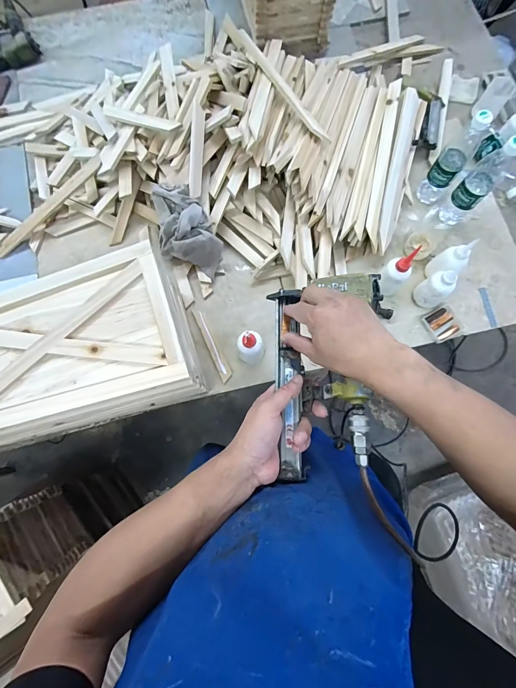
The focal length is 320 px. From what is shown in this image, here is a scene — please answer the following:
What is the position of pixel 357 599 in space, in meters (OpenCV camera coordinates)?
(0.074, 0.188, 0.233)

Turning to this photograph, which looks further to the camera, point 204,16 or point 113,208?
point 204,16

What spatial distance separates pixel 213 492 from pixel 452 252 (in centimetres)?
68.5

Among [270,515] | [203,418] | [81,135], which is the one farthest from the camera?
[203,418]

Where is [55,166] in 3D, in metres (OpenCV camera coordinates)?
(-0.515, -0.451, 0.805)

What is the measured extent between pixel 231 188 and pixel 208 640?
0.747m

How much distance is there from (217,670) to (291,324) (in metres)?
0.355

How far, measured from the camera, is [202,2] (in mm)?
952

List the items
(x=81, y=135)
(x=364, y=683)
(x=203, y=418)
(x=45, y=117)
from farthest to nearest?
(x=203, y=418) > (x=45, y=117) > (x=81, y=135) > (x=364, y=683)

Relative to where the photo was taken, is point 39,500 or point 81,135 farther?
point 39,500

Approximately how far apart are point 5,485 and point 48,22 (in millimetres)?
1630

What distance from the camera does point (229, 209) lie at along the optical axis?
77.0 cm

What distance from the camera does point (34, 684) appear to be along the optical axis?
0.838 ft

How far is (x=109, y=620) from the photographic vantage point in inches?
12.36

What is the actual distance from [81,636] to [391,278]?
74.2cm

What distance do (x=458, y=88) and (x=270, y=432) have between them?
3.700ft

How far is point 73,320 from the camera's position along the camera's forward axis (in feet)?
1.743

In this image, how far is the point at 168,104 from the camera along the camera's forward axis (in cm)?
71.5

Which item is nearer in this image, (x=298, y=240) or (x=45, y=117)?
(x=298, y=240)

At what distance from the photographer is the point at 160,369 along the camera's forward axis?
0.511 m

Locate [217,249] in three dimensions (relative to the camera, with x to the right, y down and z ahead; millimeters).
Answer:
(-95, -224, 746)

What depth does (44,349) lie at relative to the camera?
521mm

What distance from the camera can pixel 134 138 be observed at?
71.3cm
